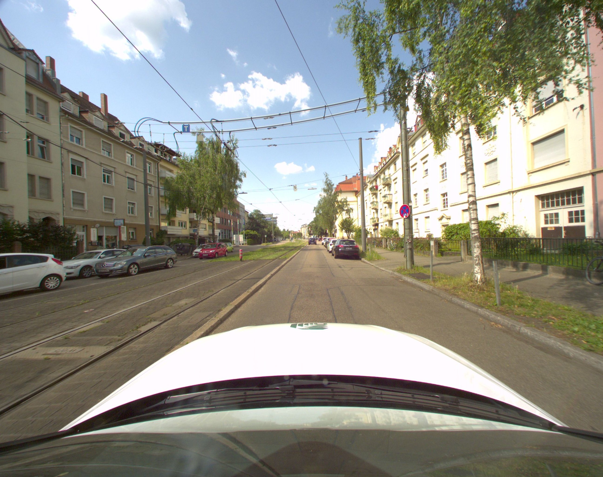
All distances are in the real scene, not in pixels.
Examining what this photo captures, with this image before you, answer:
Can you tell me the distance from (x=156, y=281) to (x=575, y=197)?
2027 cm

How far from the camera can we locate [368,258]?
1499 centimetres

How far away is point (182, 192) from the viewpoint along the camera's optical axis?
24.6m

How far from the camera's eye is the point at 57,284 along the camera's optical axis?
27.7 ft

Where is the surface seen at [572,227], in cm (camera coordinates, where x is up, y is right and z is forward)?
(50, 1399, 1182)

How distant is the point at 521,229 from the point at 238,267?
17671 millimetres

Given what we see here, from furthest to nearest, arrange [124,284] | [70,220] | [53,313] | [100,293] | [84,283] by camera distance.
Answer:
1. [70,220]
2. [84,283]
3. [124,284]
4. [100,293]
5. [53,313]

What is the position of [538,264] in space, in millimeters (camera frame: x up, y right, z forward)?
(-896, 7646, 7395)

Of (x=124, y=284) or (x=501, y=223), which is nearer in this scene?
(x=124, y=284)

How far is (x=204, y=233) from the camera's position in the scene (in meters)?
48.3

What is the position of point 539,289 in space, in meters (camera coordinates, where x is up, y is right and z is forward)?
(-1.29, 5.86, 5.66)

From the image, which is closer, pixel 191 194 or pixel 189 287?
pixel 189 287

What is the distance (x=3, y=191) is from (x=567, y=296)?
29816mm

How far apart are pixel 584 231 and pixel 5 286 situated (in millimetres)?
23526

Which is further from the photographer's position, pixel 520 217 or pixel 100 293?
pixel 520 217

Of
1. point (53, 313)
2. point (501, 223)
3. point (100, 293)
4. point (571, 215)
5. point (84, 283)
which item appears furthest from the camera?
point (501, 223)

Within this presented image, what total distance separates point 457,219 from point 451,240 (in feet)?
12.3

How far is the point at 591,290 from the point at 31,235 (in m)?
25.8

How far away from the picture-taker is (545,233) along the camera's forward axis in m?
13.2

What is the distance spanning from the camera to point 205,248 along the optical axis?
21125mm

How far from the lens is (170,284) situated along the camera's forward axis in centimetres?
808

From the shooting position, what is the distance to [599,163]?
10417 mm

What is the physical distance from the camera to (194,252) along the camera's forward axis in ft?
80.5
